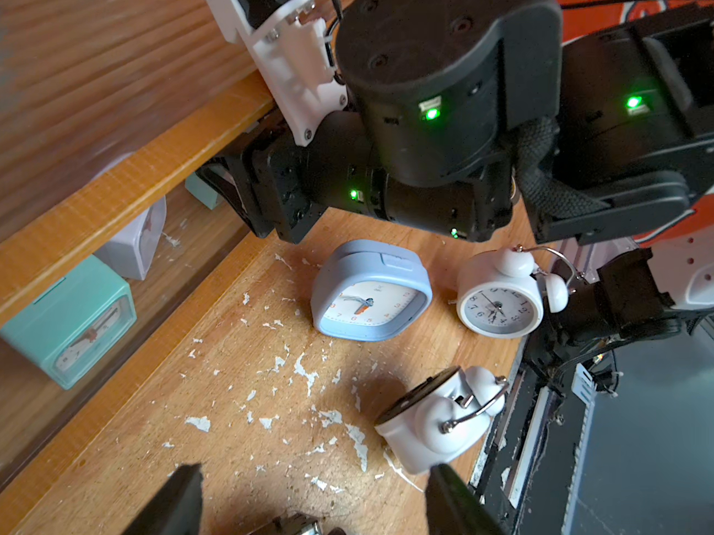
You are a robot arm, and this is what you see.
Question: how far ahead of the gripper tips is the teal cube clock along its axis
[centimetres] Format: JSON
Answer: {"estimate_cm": 10.3}

